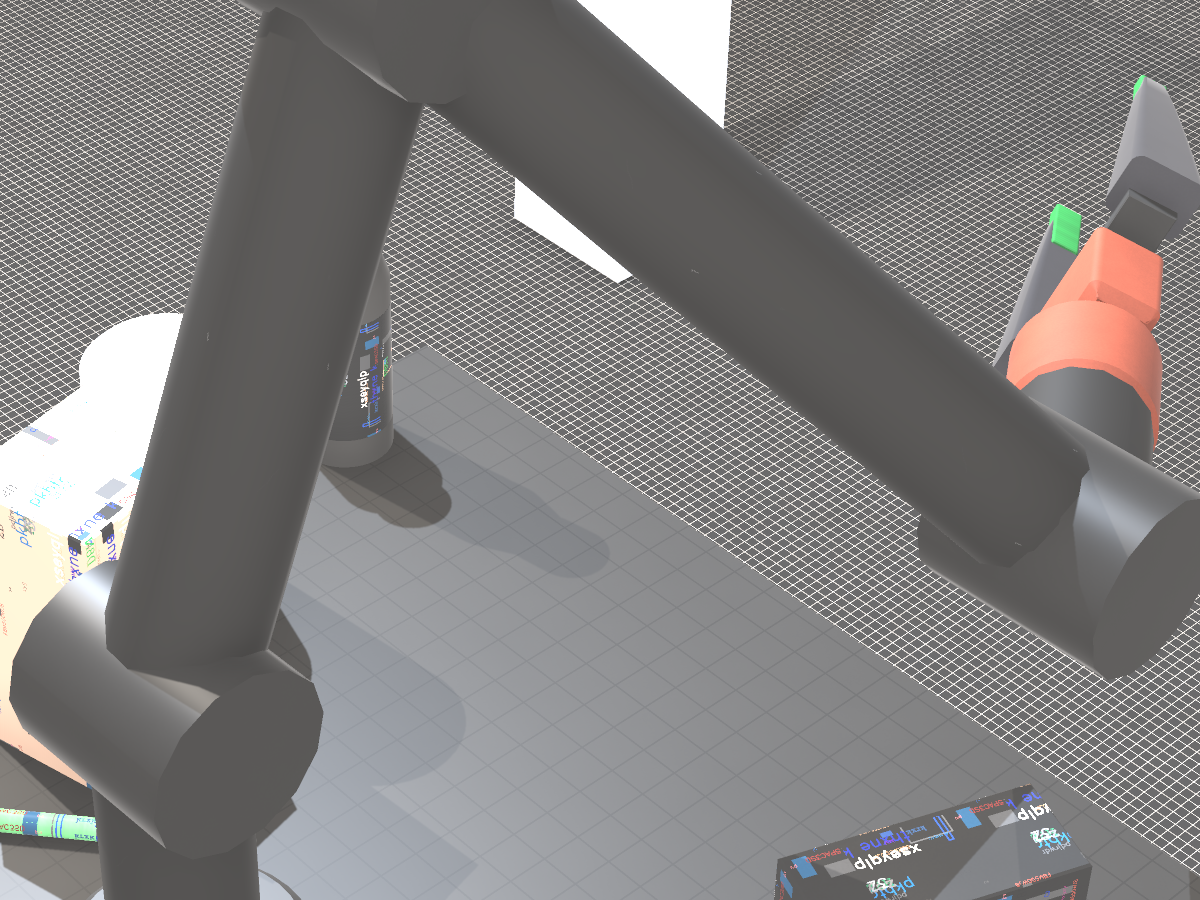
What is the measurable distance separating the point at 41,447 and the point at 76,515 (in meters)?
0.043

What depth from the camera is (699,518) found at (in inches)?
107.06

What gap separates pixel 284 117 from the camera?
34.20 inches

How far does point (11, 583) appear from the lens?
1.104 metres

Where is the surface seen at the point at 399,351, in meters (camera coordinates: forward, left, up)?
(2.908, 0.198, 0.097)

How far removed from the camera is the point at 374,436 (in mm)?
1305

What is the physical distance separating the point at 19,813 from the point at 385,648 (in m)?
0.171

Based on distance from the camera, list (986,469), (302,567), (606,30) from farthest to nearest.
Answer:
1. (302,567)
2. (986,469)
3. (606,30)

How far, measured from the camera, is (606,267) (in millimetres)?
3005

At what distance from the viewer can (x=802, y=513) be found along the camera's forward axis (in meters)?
2.729

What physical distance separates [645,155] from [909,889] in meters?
0.238

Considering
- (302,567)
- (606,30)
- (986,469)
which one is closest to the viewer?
(606,30)

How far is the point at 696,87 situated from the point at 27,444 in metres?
1.891

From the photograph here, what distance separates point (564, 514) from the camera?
1.288 meters

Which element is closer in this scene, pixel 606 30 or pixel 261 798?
pixel 606 30

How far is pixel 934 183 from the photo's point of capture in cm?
317.0

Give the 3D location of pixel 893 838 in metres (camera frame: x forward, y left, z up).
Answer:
(0.920, -0.092, -0.121)

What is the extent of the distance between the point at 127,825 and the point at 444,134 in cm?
229.6

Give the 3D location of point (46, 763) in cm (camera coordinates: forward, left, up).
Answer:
(115.7, 21.7, -12.3)

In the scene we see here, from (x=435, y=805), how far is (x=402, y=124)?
0.358 meters

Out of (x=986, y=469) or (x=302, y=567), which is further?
(x=302, y=567)

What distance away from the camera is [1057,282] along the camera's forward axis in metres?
1.228
